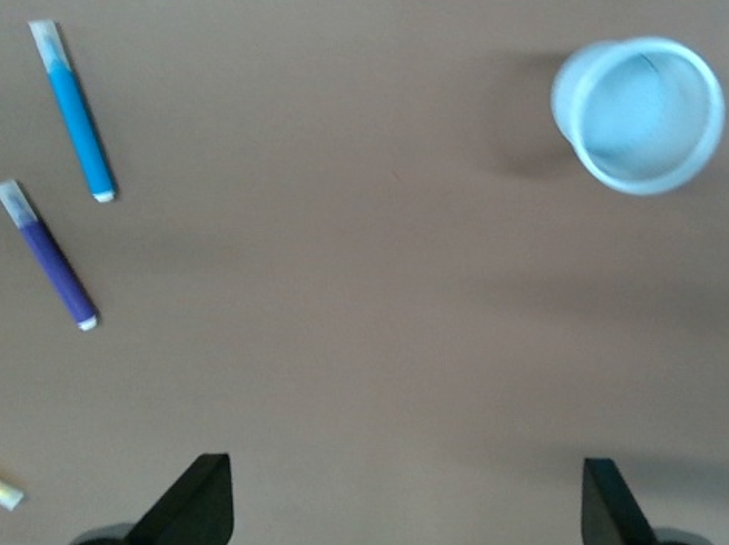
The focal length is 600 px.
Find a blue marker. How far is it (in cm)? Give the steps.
Location: (76, 113)
Endpoints: (41, 20), (108, 200)
Apparent span = √((108 − 41)² + (200 − 20)²) = 192 px
True span ≈ 13.5 cm
Depth = focal length × true span ÷ apparent span = 600 × 13.5 ÷ 192 = 42.2 cm
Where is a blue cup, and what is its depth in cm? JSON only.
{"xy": [638, 114], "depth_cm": 44.5}
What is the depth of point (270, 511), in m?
0.589
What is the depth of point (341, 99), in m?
0.446
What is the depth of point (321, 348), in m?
0.523
